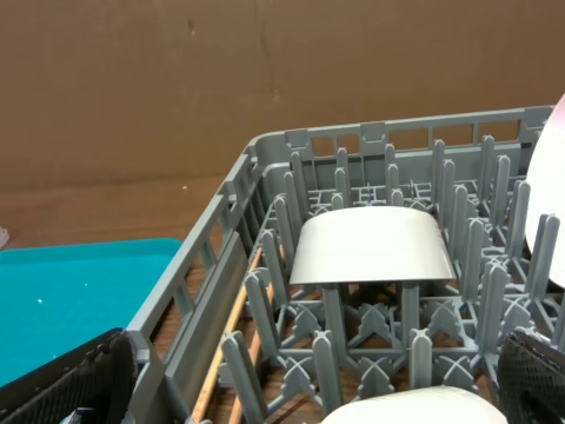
What's the z-distance of the chopsticks at (234, 316) from the camera? Roughly 0.330 m from the viewpoint.
how far away is the upturned grey bowl at (371, 246) from the camera in this shot The camera is 0.225 m from the upturned grey bowl at (371, 246).
Camera-wise, pixel (396, 166) or pixel (271, 262), which is closer? Looks like pixel (271, 262).
